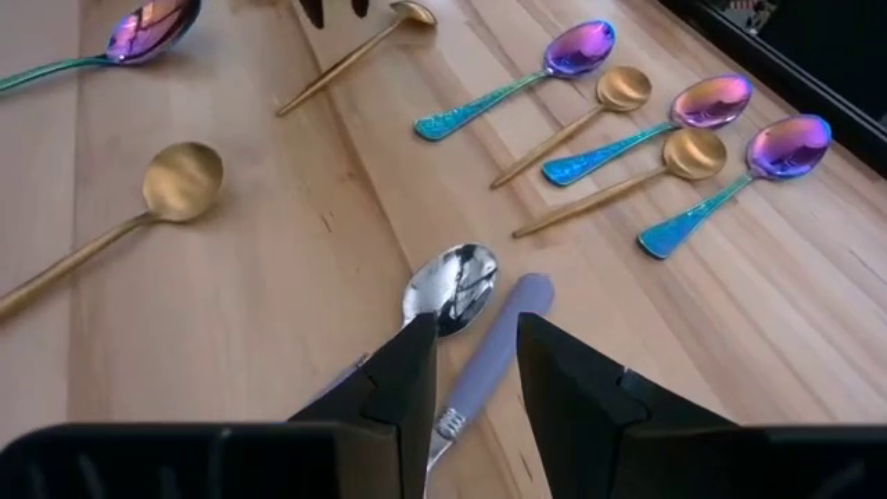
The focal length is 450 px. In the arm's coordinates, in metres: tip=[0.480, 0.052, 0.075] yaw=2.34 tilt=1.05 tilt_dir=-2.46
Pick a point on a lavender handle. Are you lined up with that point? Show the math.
Lavender handle: at (501, 345)
Going straight down, the gripper lands at: (434, 436)
Error right in the image ≈ 0.028 m
Error up in the image ≈ 0.038 m
Image right, in the arm's axes = (cos(yaw), sin(yaw)) = (cos(2.34), sin(2.34)) = (-0.696, 0.718)
Image up, in the arm's axes = (-sin(yaw), cos(yaw)) = (-0.718, -0.696)
Move = error right × image right + error up × image up = 0.028 × (-0.696, 0.718) + 0.038 × (-0.718, -0.696) = (-0.047, -0.006) m
Goal = tip + move = (0.480, 0.052) + (-0.047, -0.006) = (0.433, 0.046) m
Distance to move = √((-0.047)² + (-0.006)²) = 0.047 m
Lined up (within 0.02 m)? 0.047 ≥ 0.02, so no
